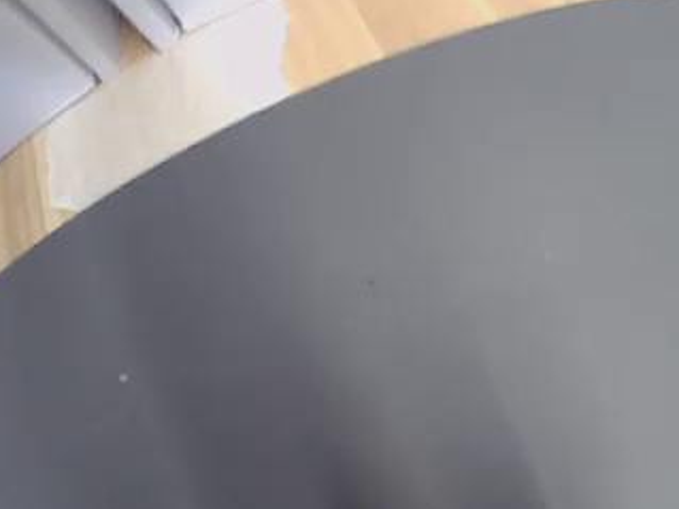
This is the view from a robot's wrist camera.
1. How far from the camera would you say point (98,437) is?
10.3 centimeters
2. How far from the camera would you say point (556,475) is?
9.2 centimeters
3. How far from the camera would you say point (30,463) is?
10.5 centimeters
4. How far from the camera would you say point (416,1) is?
11.3 centimeters
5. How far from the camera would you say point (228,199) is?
10.9 centimeters
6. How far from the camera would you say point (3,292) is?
11.3 centimeters
